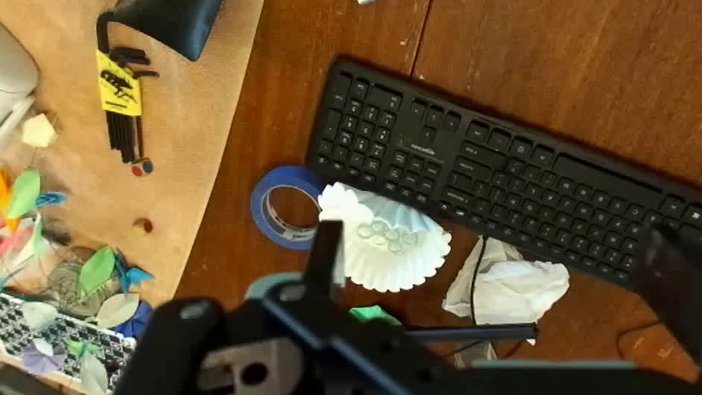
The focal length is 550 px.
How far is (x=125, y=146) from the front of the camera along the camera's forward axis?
71.2cm

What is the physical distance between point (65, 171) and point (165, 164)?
0.168m

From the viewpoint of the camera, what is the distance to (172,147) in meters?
0.708

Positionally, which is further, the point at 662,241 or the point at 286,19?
the point at 286,19

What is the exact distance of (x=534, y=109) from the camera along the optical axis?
0.547 m

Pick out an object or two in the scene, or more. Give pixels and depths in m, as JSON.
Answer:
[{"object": "black keyboard", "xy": [522, 170], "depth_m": 0.565}, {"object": "white fluted bowl", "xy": [393, 268], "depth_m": 0.665}, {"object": "blue tape roll", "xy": [262, 208], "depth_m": 0.687}]

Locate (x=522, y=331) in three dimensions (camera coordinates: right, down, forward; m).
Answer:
(0.208, 0.163, 0.657)

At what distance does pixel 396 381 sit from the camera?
8.3 centimetres

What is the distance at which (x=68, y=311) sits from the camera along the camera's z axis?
35.80 inches

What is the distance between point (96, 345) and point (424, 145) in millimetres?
675

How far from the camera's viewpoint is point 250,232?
0.745 meters

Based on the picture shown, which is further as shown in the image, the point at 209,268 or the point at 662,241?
the point at 209,268

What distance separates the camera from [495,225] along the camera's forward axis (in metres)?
0.603

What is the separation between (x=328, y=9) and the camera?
557 mm

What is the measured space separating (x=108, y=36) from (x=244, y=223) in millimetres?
277

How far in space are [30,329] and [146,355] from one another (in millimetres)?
1023

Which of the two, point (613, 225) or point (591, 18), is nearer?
point (591, 18)

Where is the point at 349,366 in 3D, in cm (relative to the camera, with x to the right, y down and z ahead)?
(0.0, 2.8, 9.0)
